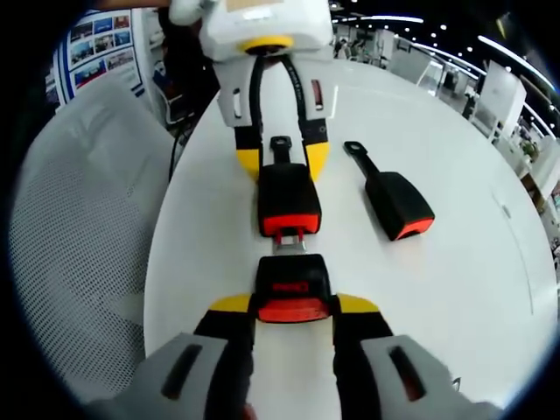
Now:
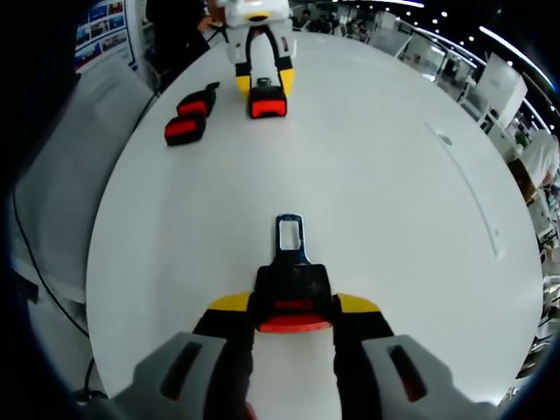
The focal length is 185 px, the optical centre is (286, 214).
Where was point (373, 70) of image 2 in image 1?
[426, 115]
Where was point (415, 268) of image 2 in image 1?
out of view
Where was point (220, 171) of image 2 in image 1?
hidden
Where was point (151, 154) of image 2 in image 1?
hidden
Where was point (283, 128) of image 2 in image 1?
[423, 257]
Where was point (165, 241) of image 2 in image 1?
out of view
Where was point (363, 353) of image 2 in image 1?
on the gripper
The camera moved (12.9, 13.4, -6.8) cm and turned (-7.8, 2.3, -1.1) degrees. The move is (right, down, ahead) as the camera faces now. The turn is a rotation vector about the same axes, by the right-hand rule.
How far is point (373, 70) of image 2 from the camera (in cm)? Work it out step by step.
Same point in image 1: (426, 115)
Lens distortion: too large to triangulate
Depth: about 41.8 cm
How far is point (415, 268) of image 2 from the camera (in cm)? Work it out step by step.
Same point in image 1: out of view, so can't triangulate
Depth: about 13.9 cm
